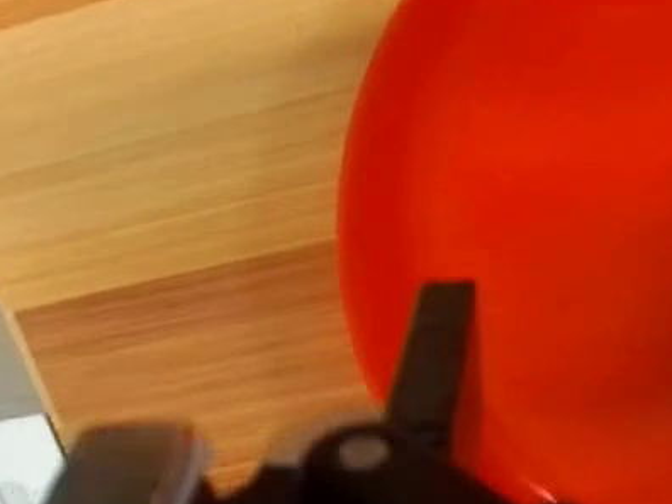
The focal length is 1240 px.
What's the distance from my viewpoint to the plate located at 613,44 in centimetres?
23.8 centimeters
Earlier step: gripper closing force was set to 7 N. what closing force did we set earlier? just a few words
7 N
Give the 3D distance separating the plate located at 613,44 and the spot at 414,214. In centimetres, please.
5.6 centimeters
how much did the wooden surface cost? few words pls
Can't tell from the photo.
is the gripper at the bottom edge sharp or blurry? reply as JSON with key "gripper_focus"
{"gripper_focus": "blurry"}
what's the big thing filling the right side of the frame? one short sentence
It's a smooth, round red object that looks like a plate or shallow bowl.
